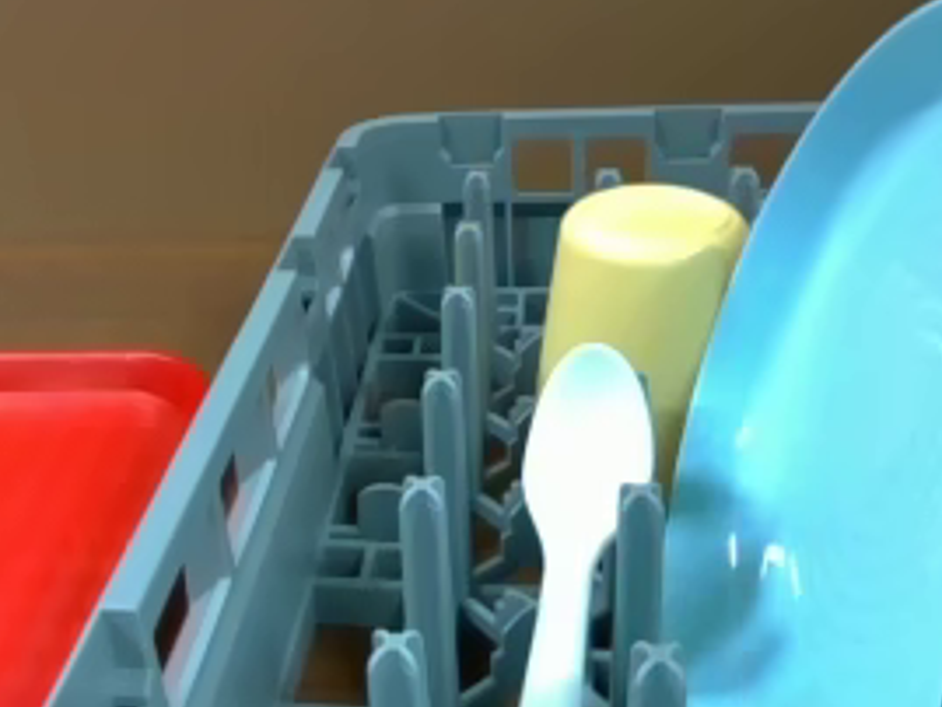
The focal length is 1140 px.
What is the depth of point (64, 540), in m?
0.405
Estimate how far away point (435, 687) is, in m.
0.301
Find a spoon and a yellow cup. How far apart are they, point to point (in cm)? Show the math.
Spoon: pixel (590, 453), depth ≈ 28.4 cm
Yellow cup: pixel (653, 236), depth ≈ 32.4 cm
Gap across the image ≈ 6.1 cm
Depth gap = 32.4 - 28.4 = 4.0 cm
Straight-line distance = √(gap across the image² + depth gap²) = √(6.1² + 4.0²) = 7.3 cm
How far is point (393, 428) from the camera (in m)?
0.420
